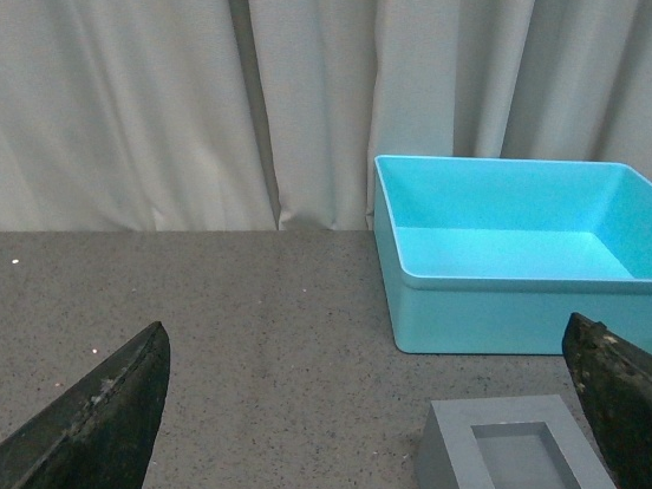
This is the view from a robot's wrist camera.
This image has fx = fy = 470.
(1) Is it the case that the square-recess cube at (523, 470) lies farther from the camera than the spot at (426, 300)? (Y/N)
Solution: N.
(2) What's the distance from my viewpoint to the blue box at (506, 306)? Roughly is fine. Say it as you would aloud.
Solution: Forty-one centimetres.
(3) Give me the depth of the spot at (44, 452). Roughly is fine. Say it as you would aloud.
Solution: Six centimetres.
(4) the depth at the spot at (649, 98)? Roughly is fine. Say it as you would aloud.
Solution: Fifty-seven centimetres.
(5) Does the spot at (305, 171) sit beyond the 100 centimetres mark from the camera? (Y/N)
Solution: N.
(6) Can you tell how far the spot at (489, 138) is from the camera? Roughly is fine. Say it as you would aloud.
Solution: Fifty-seven centimetres.
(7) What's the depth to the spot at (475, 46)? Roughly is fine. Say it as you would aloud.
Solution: Fifty-two centimetres.
